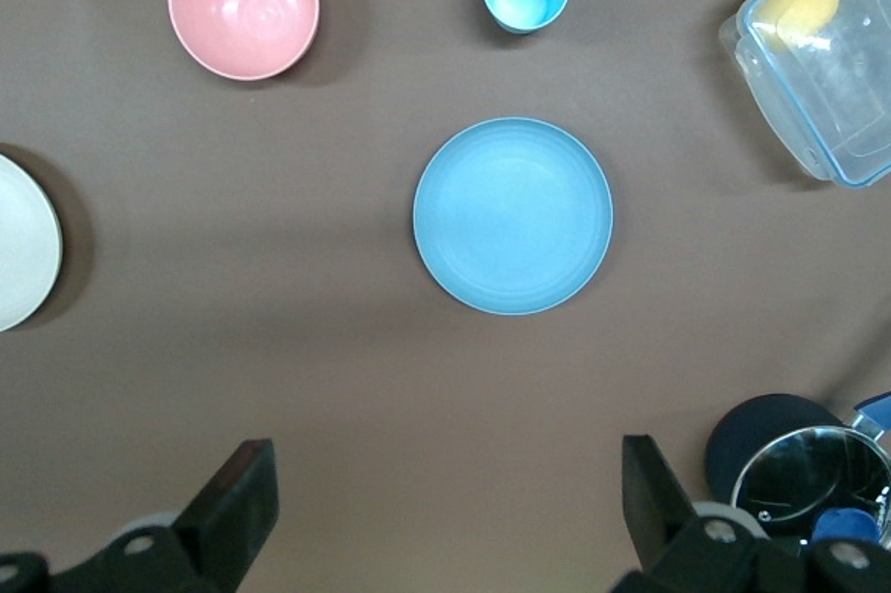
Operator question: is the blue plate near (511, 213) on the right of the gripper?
yes
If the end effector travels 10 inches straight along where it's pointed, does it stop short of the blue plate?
yes
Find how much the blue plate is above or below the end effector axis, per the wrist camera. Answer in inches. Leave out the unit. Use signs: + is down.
-1.0
